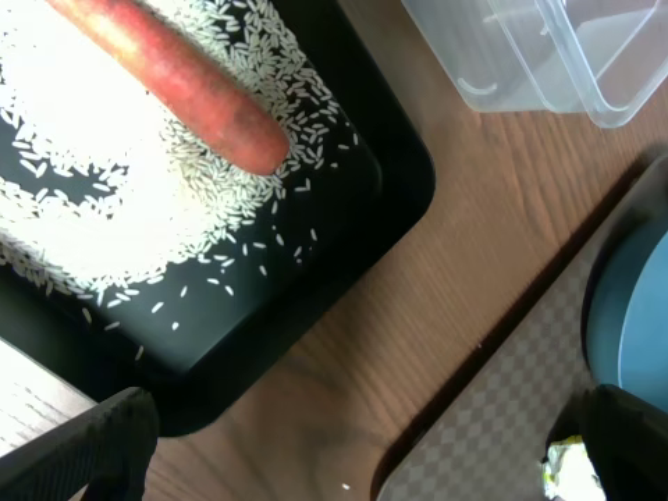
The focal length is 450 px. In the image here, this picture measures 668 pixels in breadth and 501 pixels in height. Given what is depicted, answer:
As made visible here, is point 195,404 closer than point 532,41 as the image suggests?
No

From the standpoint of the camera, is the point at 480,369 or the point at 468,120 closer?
the point at 468,120

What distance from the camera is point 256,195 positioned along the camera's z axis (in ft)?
0.77

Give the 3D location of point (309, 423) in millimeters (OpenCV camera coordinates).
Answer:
(-14, 106, 278)

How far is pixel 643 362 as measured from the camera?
15.89 inches

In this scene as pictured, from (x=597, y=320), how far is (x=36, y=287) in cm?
36.9

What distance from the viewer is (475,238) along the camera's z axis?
0.30m

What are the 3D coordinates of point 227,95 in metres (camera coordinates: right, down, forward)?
(-0.045, -0.066, 0.197)

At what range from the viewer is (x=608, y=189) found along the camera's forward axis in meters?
0.35

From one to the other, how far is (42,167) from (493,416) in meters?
0.32

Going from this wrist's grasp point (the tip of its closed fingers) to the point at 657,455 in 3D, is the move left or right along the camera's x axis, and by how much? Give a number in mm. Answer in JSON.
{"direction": "right", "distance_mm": 46}

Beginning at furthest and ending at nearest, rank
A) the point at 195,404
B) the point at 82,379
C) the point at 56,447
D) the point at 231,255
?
the point at 231,255
the point at 195,404
the point at 82,379
the point at 56,447

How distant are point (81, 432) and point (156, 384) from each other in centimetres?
16.7

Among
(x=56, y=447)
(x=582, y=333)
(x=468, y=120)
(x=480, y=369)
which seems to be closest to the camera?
(x=56, y=447)

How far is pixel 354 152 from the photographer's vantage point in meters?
0.25

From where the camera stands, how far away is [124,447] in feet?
0.28

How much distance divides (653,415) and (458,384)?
0.26m

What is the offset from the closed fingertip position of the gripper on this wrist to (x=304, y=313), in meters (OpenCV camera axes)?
(-0.021, -0.002, 0.133)

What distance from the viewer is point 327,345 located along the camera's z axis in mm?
273

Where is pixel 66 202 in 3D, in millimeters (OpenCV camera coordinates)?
(-115, -21, 204)

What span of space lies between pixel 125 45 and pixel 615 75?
9.17 inches

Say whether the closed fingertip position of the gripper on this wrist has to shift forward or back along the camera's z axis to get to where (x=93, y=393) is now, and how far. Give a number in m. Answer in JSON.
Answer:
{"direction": "forward", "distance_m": 0.089}

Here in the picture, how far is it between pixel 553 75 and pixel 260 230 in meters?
0.16

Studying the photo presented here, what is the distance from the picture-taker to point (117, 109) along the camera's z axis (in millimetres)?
204

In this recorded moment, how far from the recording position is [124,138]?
0.682ft

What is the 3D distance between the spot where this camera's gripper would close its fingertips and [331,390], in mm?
193

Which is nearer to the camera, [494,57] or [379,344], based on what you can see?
[494,57]
